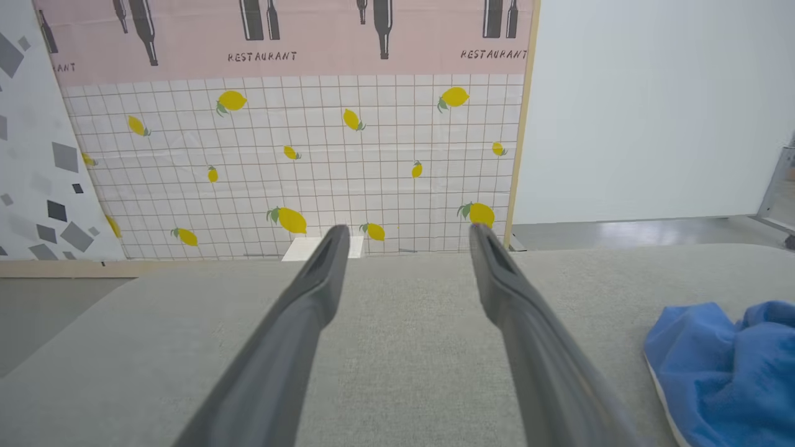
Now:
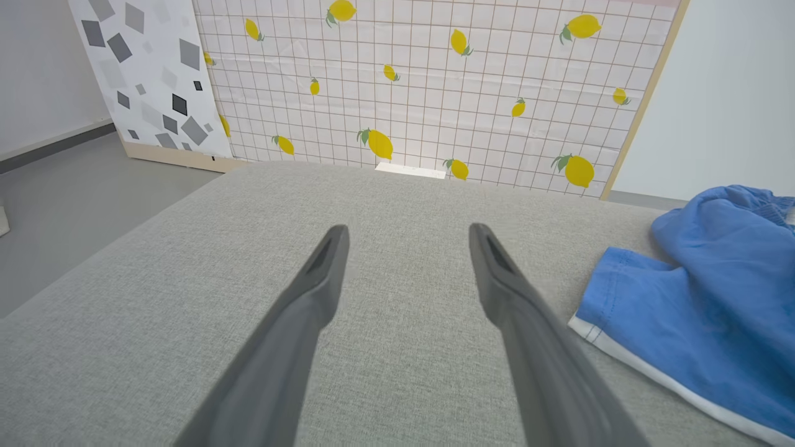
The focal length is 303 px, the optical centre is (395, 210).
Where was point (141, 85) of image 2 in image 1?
[8, 195]
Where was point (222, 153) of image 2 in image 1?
[113, 256]
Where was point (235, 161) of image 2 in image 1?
[130, 262]
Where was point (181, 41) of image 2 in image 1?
[54, 144]
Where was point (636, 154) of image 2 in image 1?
[526, 191]
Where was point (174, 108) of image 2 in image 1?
[50, 215]
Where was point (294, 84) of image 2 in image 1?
[190, 174]
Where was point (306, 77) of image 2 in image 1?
[202, 166]
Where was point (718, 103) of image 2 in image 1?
[577, 140]
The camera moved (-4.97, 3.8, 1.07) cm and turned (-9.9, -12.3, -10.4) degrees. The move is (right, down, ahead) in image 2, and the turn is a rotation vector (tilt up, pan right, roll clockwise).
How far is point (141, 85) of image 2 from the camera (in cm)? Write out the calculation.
In image 1: (8, 195)
Lens distortion: too large to triangulate
Depth by eye ≈ 107.5 cm
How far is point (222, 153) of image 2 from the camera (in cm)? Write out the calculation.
In image 1: (113, 256)
Lens distortion: too large to triangulate
Depth by eye ≈ 115.2 cm
